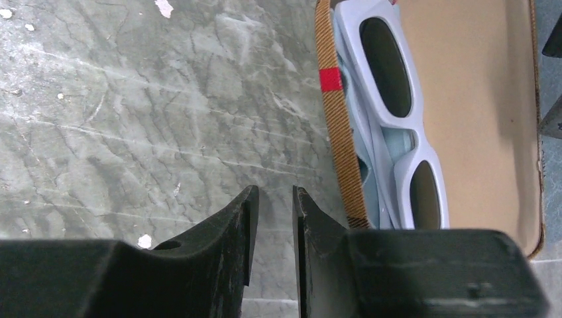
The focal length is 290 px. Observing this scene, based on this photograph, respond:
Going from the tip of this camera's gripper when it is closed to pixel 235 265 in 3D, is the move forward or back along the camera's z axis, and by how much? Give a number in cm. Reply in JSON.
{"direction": "back", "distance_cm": 6.1}

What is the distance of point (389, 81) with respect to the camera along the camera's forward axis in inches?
5.21

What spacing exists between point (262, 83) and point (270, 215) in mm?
72

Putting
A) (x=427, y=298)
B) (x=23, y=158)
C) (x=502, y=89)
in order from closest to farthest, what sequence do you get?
1. (x=427, y=298)
2. (x=23, y=158)
3. (x=502, y=89)

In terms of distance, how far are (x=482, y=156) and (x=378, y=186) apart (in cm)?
7.7

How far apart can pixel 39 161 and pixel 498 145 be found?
0.762 ft

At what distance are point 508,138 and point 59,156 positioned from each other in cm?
23.2

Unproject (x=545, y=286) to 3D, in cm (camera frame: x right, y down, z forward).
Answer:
(22.2, 11.0, 24.4)

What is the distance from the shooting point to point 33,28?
4.67 inches

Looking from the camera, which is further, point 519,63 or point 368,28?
point 519,63

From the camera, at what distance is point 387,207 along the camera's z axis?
0.13 metres

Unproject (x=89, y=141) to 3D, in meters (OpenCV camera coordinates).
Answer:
(-0.089, -0.007, 0.129)

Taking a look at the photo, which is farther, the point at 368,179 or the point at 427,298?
the point at 368,179

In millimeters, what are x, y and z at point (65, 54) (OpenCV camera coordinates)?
(-95, -45, 123)

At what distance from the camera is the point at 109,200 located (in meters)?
0.14

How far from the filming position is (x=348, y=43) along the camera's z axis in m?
0.12

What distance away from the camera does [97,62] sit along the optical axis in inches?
4.99

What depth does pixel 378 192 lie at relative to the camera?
12.7cm

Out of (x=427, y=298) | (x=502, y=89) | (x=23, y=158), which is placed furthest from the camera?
(x=502, y=89)

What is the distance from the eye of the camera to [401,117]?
13.2cm

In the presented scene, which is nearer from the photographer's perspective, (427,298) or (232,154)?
(427,298)

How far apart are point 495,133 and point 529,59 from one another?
0.175ft

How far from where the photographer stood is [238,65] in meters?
0.15

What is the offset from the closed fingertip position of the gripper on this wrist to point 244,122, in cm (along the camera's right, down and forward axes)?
(-1.6, -3.7, 0.1)

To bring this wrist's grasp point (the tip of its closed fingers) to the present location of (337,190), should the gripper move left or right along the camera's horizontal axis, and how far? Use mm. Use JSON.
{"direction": "right", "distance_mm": 36}

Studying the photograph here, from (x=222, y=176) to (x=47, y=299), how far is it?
12.1cm

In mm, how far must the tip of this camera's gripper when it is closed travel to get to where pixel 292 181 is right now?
17
